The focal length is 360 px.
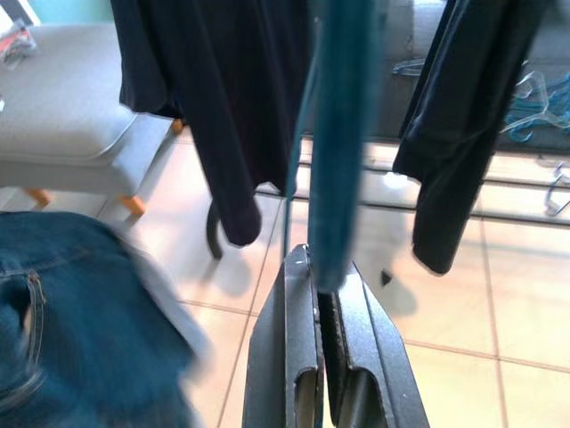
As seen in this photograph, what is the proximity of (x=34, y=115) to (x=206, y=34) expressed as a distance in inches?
24.28

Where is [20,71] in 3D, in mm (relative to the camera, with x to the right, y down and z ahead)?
(-664, -348, 908)

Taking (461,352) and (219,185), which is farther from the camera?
(461,352)

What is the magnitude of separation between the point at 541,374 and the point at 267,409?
3.291 feet

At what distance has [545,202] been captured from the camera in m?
1.055

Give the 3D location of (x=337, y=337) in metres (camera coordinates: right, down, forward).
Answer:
(0.011, 0.025, 0.072)

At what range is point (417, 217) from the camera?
717 millimetres

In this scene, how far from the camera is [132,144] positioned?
0.883 metres

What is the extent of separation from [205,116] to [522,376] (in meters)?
0.865

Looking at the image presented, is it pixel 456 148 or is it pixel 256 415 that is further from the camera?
pixel 456 148

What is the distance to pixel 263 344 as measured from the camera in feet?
0.232

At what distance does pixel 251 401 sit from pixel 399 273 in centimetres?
93.7

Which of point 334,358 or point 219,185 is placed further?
point 219,185

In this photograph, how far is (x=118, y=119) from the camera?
0.824 meters

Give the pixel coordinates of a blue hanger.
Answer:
(338, 134)

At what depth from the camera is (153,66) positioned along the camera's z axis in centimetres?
43.5

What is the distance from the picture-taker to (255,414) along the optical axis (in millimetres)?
61

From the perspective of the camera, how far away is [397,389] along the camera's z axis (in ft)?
0.208
